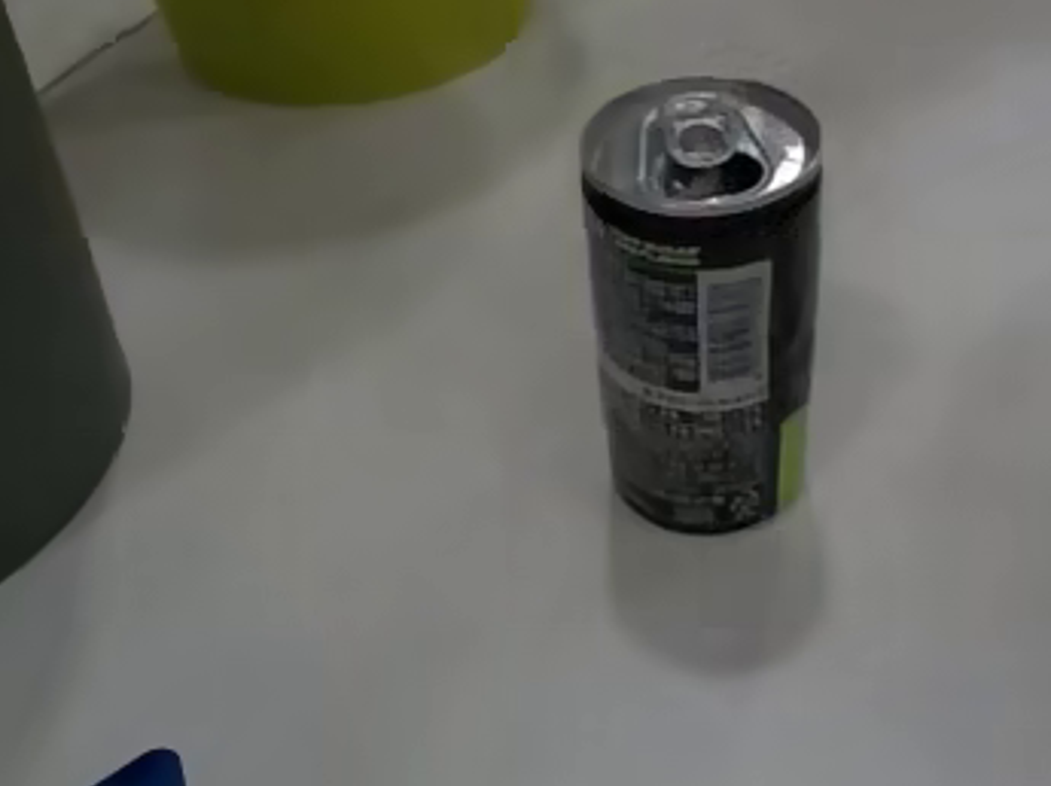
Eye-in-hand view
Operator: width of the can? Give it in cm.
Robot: 4.9 cm
